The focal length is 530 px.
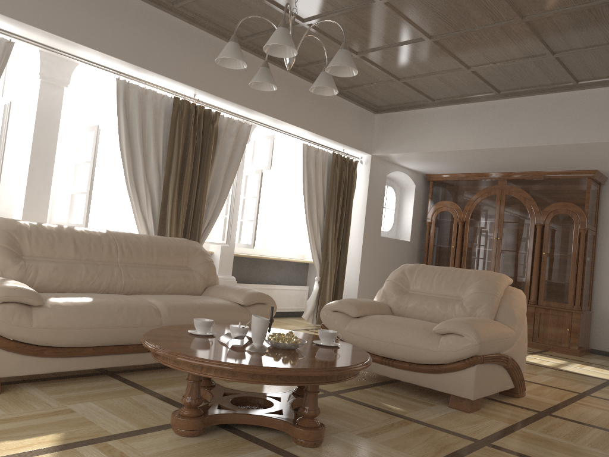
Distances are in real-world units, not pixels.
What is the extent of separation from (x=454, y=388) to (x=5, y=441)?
2494 mm

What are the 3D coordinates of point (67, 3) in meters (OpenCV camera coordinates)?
(-1.80, -1.70, 4.00)

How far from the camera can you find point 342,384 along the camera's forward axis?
3.68 m

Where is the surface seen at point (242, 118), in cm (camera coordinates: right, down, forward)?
(-65, -116, 557)

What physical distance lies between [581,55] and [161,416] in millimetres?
4542

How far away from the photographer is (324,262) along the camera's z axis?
6602mm

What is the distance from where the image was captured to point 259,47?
17.4 ft

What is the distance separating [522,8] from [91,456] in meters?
4.06

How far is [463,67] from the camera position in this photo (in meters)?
5.22

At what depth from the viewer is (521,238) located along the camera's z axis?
23.2ft

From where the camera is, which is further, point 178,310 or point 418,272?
point 418,272

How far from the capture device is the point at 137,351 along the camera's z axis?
324cm

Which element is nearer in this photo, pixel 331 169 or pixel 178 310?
pixel 178 310

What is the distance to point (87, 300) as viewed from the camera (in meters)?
3.07

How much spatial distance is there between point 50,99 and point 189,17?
1.40 meters

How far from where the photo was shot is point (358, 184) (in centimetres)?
716

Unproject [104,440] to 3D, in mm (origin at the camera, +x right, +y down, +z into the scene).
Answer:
(-842, 890, 2219)

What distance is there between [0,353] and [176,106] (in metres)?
2.85

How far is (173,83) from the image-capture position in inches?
190

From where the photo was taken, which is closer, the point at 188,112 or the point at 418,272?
the point at 418,272

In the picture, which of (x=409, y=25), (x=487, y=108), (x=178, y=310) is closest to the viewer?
(x=178, y=310)

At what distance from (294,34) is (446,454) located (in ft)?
12.6

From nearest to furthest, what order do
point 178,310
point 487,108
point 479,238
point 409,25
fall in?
point 178,310, point 409,25, point 487,108, point 479,238
